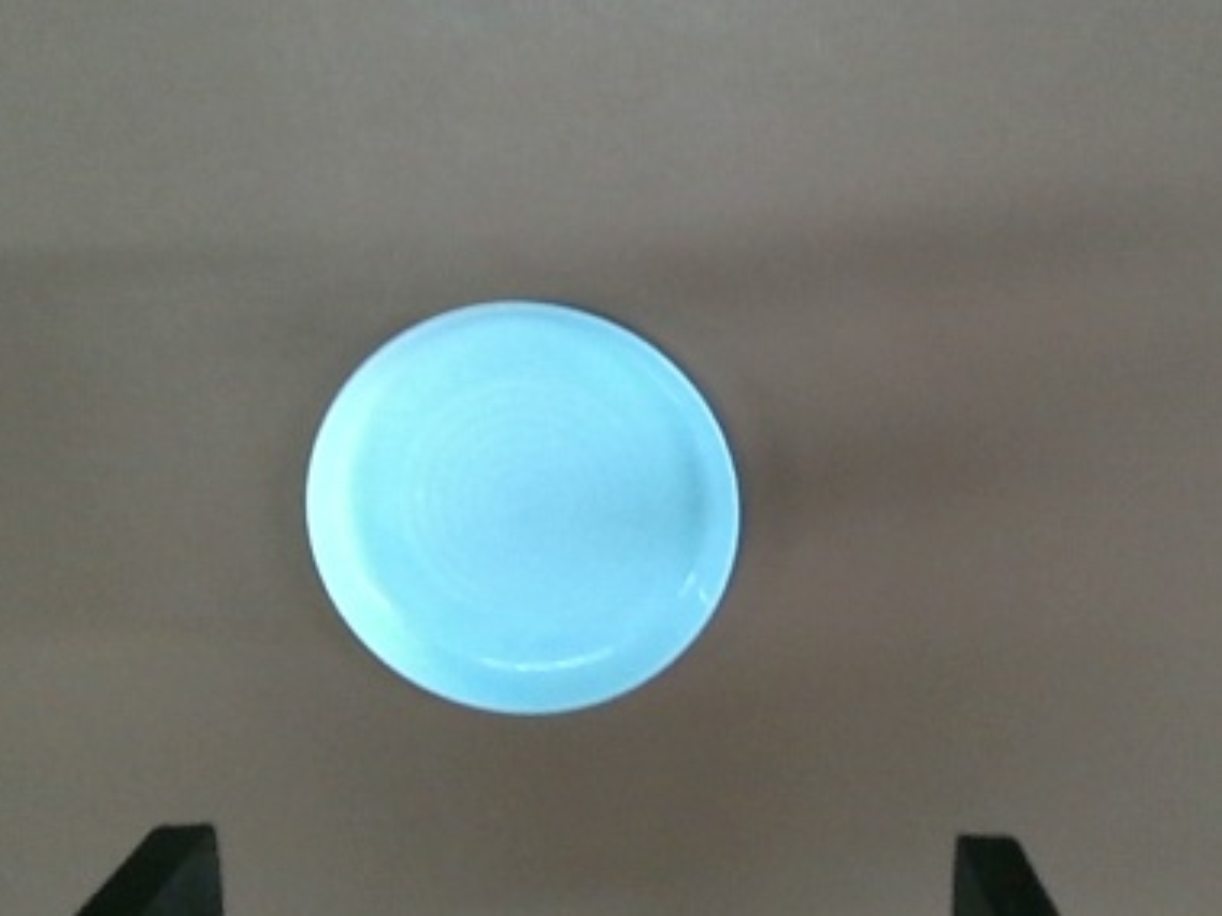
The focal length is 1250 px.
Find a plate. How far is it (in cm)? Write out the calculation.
Pixel: (520, 469)
Opposite edges: (307, 506), (736, 506)
Apparent size = 736 - 307 = 429 px
Real size ~ 18.5 cm
Distance from the camera = focal length * real size / apparent size = 1250 * 18.5 / 429 = 53.9 cm
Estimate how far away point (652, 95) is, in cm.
50.5
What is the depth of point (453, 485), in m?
0.546
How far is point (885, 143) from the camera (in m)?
0.510
